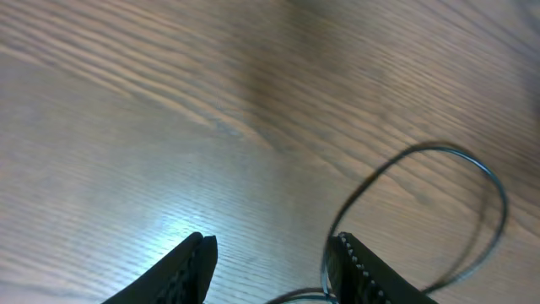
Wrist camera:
Is point (x=72, y=68) or is point (x=403, y=141) the farther one from the camera?

point (x=403, y=141)

Camera distance of point (x=75, y=133) (centimetres)?

24.7 centimeters

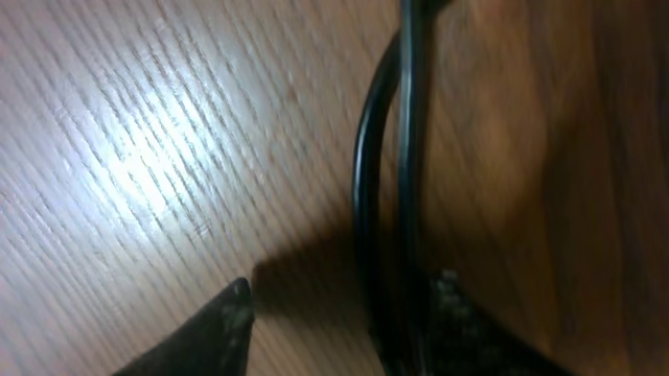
Camera distance of point (x=593, y=306) (centimetres)?

9.5 centimeters

